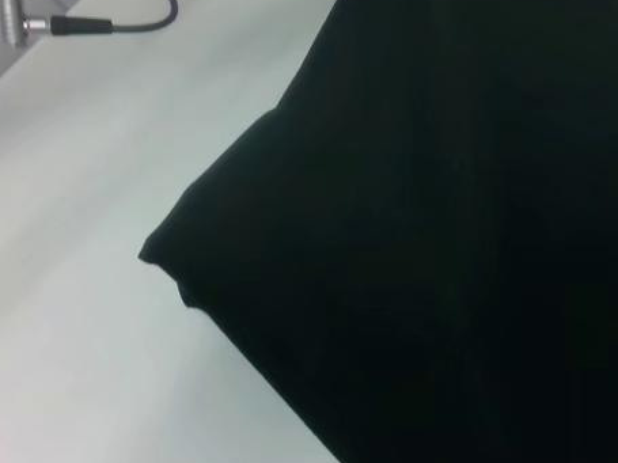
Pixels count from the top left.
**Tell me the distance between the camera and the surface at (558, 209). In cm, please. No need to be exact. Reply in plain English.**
Around 30 centimetres.

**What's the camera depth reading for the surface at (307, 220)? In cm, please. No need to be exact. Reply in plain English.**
Roughly 37 centimetres.

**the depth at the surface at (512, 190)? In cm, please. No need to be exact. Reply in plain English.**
About 31 centimetres from the camera.

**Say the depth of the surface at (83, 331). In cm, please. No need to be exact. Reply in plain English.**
Roughly 41 centimetres.

